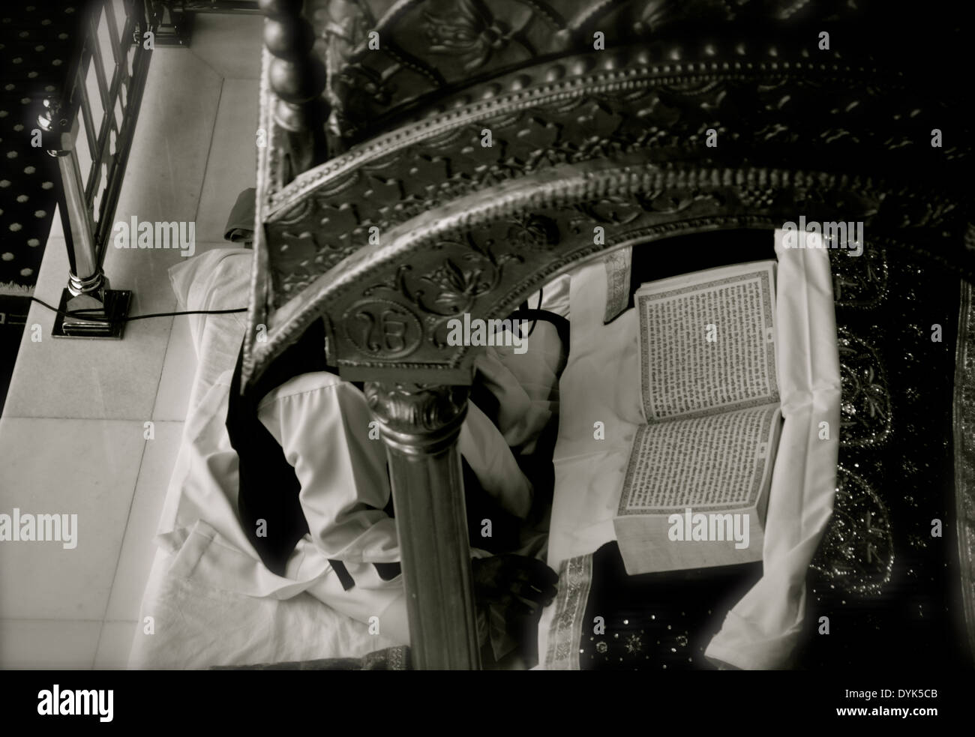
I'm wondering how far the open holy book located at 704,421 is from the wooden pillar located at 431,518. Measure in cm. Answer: About 86.9 cm.
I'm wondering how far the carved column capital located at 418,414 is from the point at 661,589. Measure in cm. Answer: About 88.6 cm.
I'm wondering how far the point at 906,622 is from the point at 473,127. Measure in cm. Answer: About 146.8 cm.
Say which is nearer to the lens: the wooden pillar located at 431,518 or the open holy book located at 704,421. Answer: The wooden pillar.
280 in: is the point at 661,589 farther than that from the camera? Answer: No.
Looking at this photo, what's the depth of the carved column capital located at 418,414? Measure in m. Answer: About 2.413 m.
